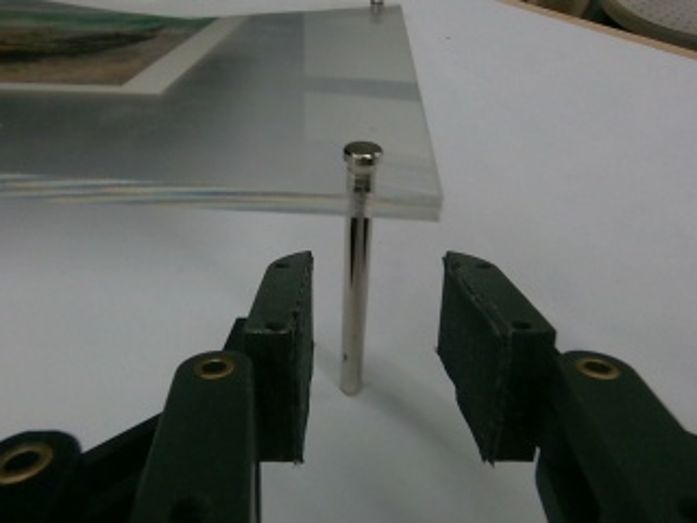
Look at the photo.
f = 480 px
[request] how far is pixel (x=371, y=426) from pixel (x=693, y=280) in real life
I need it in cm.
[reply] 12.1 cm
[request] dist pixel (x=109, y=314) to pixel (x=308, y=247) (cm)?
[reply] 6.8 cm
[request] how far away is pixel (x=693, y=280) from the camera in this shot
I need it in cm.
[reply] 16.1 cm
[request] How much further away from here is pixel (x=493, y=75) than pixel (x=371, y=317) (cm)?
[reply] 9.4 cm
